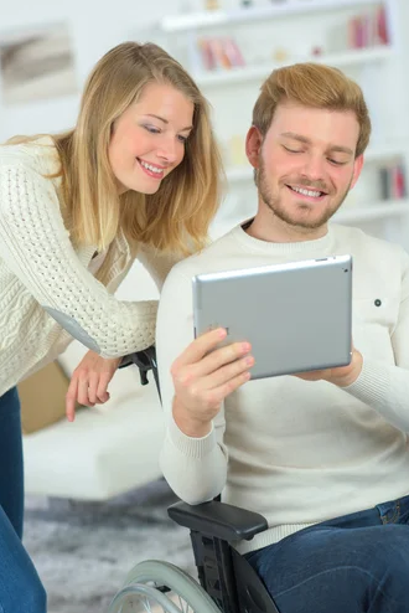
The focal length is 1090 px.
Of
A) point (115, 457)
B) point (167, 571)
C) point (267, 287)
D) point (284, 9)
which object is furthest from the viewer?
point (284, 9)

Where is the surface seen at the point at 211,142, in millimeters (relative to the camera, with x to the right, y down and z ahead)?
(12, -292, 1935)

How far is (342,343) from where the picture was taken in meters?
1.43

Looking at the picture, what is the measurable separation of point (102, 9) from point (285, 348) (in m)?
4.69

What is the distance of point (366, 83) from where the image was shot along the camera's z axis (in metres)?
5.95

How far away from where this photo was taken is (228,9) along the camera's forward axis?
588 cm

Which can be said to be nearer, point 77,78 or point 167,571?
point 167,571

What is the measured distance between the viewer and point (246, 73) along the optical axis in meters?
5.67

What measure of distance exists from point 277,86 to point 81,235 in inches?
16.3

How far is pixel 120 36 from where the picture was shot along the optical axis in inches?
228

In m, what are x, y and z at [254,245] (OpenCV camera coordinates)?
(0.08, -0.10, 1.84)

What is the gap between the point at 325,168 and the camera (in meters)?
1.79

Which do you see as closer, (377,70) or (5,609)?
(5,609)

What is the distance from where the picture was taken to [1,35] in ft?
18.8

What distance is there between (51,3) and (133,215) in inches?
160

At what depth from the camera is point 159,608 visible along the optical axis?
2980 mm

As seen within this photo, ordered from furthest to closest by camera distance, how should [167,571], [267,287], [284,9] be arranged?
1. [284,9]
2. [167,571]
3. [267,287]

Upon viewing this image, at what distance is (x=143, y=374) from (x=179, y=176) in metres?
0.38

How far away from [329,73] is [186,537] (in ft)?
6.40

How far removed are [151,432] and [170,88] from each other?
67.8 inches

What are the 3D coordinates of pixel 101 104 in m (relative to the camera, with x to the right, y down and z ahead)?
(-0.17, -0.34, 1.82)

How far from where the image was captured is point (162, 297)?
1778 millimetres

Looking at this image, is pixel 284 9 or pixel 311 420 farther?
pixel 284 9
